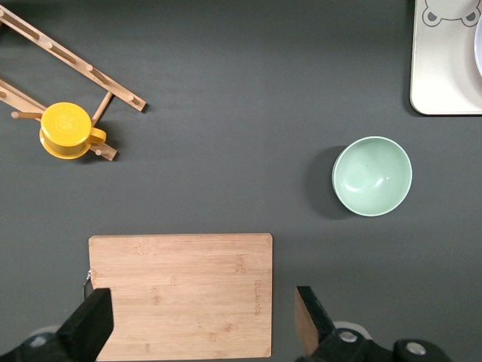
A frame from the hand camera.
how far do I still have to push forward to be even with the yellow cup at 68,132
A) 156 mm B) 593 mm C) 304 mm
C
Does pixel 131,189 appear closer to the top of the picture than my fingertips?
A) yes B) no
A
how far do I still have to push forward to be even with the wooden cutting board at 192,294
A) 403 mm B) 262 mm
A
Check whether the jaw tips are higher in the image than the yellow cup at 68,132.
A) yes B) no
B
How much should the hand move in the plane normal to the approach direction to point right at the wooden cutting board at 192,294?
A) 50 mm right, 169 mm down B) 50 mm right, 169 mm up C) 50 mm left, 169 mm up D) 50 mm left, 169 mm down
D
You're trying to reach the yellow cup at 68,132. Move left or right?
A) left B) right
A
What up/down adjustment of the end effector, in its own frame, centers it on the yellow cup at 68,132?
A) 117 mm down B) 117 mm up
B
